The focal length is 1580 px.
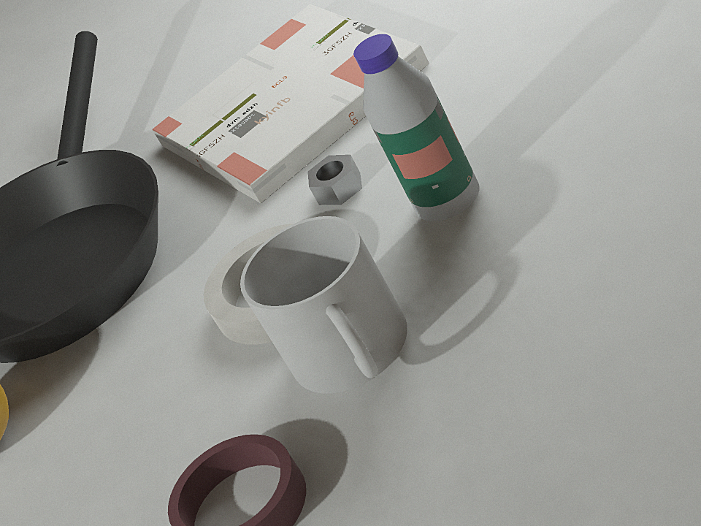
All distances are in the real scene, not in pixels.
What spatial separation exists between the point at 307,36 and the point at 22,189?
29.7 centimetres

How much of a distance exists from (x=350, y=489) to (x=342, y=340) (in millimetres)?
106

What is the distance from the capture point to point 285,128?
4.462ft

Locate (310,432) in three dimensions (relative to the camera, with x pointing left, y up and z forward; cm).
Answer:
(2.8, -11.7, 109.7)

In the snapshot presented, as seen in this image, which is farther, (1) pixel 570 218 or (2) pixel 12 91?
(2) pixel 12 91

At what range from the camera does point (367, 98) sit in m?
1.158

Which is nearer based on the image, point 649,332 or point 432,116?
point 649,332

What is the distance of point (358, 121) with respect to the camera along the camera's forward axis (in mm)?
1359

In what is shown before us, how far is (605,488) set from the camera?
952mm

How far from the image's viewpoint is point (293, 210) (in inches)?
51.28

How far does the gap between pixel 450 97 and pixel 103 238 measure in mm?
327

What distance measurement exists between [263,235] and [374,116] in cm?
15.3

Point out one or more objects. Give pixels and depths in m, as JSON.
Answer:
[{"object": "bottle", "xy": [415, 132], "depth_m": 1.159}, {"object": "box", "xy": [278, 103], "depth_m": 1.395}]

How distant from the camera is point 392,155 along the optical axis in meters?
1.180

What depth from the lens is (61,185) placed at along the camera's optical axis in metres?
1.437

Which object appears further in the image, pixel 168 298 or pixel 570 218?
pixel 168 298

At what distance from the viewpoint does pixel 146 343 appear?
1252 millimetres

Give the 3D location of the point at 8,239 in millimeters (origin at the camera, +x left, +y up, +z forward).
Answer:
(312, 22, 1439)
